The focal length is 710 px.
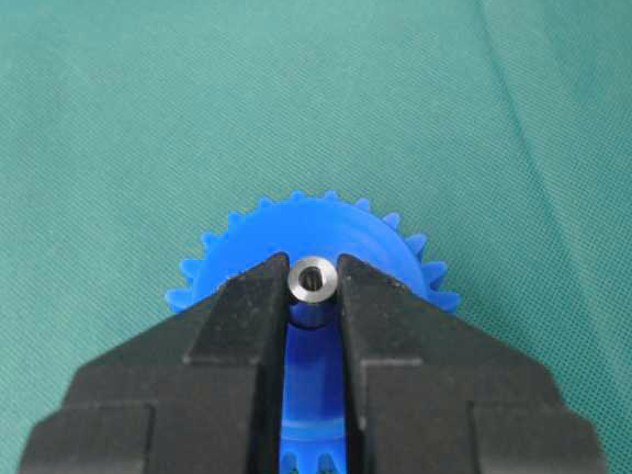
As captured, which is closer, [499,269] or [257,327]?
[257,327]

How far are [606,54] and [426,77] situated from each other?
6.6 centimetres

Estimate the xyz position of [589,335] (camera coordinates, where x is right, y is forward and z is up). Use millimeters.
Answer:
(82, 213, -29)

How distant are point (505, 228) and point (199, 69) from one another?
0.122 m

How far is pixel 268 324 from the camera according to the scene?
4.49 inches

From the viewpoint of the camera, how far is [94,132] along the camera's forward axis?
0.249m

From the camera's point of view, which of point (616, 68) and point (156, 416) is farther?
point (616, 68)

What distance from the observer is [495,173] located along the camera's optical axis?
0.780ft

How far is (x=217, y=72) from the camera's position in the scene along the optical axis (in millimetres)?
258

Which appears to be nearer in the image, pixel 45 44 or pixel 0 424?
pixel 0 424

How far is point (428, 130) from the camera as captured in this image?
0.806 ft

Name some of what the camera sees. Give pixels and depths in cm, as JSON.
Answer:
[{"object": "shaft", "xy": [314, 280], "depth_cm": 14.7}]

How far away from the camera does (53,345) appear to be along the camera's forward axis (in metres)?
0.215

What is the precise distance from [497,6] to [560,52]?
3.0 cm

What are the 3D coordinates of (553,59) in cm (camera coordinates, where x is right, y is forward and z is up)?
(8.5, 25.8, 6.4)

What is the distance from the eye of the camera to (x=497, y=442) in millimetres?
79

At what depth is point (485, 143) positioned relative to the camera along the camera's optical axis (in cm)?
24.3

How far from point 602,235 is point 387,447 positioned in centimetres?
16.9
